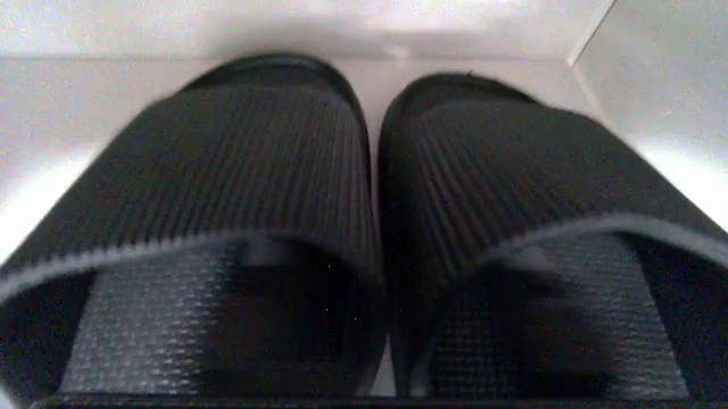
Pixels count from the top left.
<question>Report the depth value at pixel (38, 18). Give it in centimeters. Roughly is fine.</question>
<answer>18</answer>
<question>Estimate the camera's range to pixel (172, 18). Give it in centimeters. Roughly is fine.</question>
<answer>19</answer>
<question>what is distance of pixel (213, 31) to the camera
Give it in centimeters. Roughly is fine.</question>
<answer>19</answer>
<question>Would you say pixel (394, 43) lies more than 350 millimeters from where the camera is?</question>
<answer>no</answer>
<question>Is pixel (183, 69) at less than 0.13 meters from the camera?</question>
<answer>no</answer>
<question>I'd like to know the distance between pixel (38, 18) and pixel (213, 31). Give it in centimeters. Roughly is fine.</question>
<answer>8</answer>
